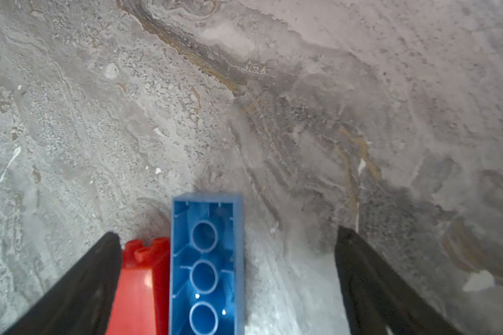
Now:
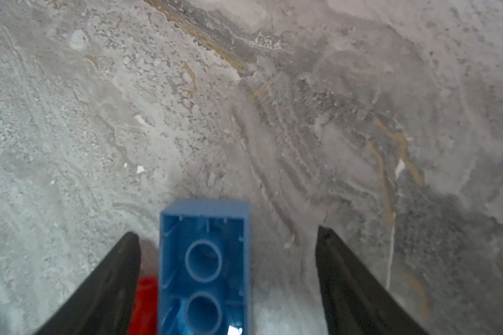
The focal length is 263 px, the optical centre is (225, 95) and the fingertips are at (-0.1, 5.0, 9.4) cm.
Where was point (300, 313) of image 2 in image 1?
[284, 285]
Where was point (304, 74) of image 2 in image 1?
[284, 93]
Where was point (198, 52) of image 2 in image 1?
[202, 78]
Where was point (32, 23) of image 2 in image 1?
[76, 59]
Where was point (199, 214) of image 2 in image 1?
[201, 200]
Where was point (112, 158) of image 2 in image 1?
[136, 162]
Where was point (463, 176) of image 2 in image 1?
[413, 172]
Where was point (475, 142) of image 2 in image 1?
[421, 144]
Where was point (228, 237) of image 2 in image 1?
[223, 217]
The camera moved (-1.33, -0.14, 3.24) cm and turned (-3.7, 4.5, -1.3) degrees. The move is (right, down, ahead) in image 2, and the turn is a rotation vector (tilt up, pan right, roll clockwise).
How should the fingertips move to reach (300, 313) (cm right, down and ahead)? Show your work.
In image 1: (284, 285)
Lens distortion: small
With the camera's turn undone = (284, 285) rotated by (3.7, -4.5, 1.3) degrees = (257, 259)
Disparity in y = 259 − 313 = -54 px
Pixels from centre = 259 − 95 = 164 px
Depth = (focal length × move down − pixels from centre × move ahead) / disparity = (263 × (-0.14) − 164 × 3.24) / (-54) = (-36.82 − 531.36) / (-54) = -568.18 / (-54) = 10.5 cm
Right of the camera ≈ 3.1 cm
Down from the camera ≈ 8.2 cm
Offset = (right, down, depth) − fingertips = (3.1, 8.2, 10.5) − (-0.1, 5.0, 9.4) = (3.2, 3.2, 1.1) cm
Between the fingers? no
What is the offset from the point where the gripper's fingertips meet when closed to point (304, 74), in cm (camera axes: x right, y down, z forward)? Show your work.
In image 1: (284, 93)
Lens distortion: small
With the camera's turn undone = (284, 93) rotated by (3.7, -4.5, 1.3) degrees = (263, 77)
Disparity in x = 263 − 304 = -41 px
Pixels from centre = 263 − 225 = 38 px
Depth = (focal length × move right − pixels from centre × move ahead) / disparity = (263 × (-1.33) − 38 × 3.24) / (-41) = (-349.79 − 123.12) / (-41) = -472.91 / (-41) = 11.5 cm
Right of the camera = (x − centre x) × depth / focal length = (304 − 225) × 11.5 / 263 = 3.5 cm
Down from the camera = (y − centre y) × depth / focal length = (74 − 95) × 11.5 / 263 = -0.9 cm
Offset = (right, down, depth) − fingertips = (3.5, -0.9, 11.5) − (-0.1, 5.0, 9.4) = (3.6, -5.9, 2.1) cm
Between the fingers? no
